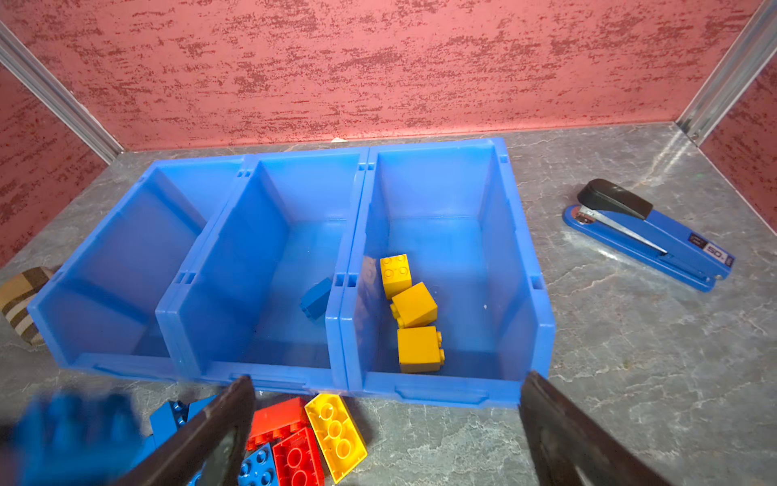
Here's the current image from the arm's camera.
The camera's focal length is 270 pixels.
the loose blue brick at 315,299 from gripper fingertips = 22.7 centimeters.
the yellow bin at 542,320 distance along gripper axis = 8.1 centimeters.
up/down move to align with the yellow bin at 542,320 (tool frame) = 4.2 centimeters down.
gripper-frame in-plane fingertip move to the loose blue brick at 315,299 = 8.0 centimeters to the left; 10.7 centimeters down.
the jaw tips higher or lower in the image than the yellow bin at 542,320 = Lower.
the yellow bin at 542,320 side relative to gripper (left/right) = Right.
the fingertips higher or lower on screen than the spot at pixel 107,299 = Lower.
